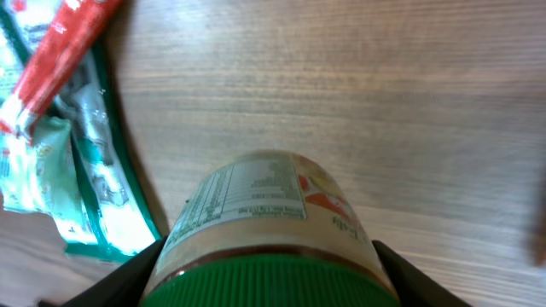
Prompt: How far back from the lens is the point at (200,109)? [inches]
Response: Roughly 8.0 in.

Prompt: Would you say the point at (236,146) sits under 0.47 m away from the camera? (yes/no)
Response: Yes.

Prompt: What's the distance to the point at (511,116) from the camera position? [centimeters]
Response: Roughly 14.7 cm.

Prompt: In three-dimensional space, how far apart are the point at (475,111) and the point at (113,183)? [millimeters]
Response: Roughly 270 mm.

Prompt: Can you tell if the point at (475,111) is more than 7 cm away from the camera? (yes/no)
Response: Yes.

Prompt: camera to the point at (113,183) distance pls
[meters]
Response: Roughly 0.240 m.

